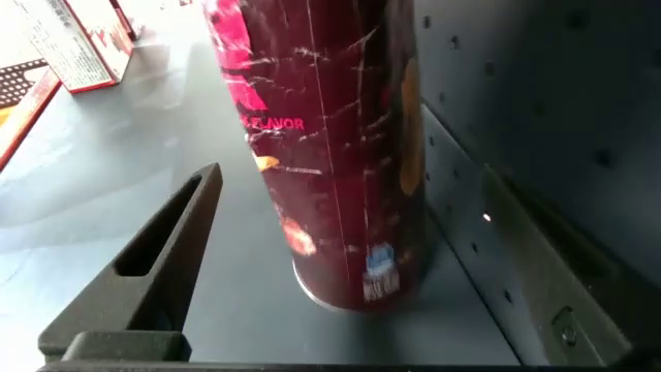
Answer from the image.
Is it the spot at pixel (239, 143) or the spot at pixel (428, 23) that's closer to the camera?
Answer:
The spot at pixel (428, 23)
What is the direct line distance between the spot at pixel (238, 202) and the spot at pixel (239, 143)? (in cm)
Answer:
~6.3cm
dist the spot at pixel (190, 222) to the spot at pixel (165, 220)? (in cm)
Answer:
~0.6cm
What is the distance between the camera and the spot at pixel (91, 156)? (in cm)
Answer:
~26.4cm
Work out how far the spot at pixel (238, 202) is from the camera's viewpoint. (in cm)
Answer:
~22.2cm
